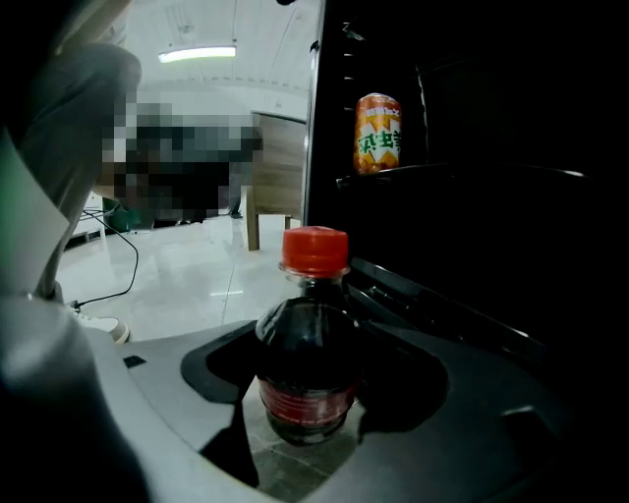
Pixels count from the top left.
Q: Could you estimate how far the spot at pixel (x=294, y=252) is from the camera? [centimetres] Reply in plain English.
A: The z-distance from the camera to the spot at pixel (x=294, y=252) is 9.0cm.
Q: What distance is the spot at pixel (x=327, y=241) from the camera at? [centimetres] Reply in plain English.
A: The spot at pixel (x=327, y=241) sits 8.8cm from the camera.
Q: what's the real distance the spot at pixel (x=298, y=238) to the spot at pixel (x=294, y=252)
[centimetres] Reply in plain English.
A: Between the spot at pixel (x=298, y=238) and the spot at pixel (x=294, y=252), the distance is 0.9cm.
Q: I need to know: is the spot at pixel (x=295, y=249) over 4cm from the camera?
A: Yes.
